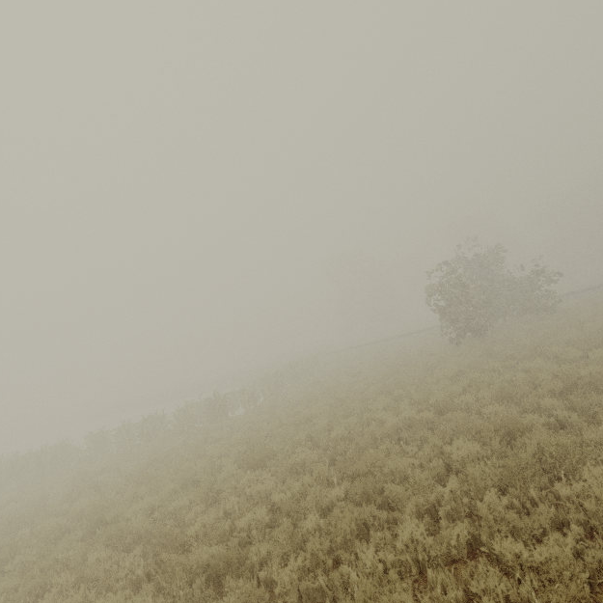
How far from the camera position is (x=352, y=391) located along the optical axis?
16326 mm

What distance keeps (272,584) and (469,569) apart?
3025 millimetres

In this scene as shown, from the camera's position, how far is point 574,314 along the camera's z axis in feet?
61.7

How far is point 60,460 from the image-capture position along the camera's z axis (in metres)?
17.5

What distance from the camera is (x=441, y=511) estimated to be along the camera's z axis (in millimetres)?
5402

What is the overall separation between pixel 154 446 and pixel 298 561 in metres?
14.4

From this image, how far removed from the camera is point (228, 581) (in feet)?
16.7

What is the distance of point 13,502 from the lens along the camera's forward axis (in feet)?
39.6

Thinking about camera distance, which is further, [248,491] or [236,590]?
[248,491]

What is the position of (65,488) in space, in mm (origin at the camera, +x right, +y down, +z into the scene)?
(-10008, 7960, 13187)

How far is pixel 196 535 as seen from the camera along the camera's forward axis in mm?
6749

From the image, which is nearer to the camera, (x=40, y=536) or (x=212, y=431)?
(x=40, y=536)

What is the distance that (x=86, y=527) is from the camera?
337 inches

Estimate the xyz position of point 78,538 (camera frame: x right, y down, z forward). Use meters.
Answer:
(-5.94, 6.35, 8.31)

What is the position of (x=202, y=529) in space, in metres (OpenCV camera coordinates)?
(-2.06, 4.75, 6.46)

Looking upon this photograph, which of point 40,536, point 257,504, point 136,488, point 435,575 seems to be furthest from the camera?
point 136,488

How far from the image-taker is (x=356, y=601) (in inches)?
146

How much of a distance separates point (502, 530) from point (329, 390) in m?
14.4

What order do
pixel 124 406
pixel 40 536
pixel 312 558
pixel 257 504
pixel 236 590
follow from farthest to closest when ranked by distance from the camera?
pixel 124 406 > pixel 40 536 > pixel 257 504 > pixel 312 558 > pixel 236 590

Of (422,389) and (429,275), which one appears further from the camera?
(429,275)
